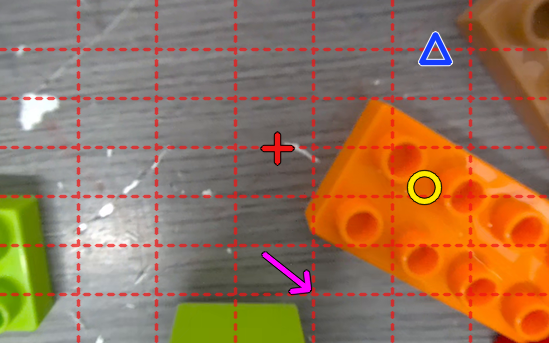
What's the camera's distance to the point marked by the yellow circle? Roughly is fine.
Somewhere near 3 in.
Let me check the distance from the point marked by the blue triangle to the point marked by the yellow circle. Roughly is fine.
1 in
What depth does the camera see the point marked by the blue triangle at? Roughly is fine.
3 in, roughly.
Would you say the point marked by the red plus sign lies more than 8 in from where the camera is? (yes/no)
no
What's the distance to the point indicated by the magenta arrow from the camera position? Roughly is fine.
4 in or so.
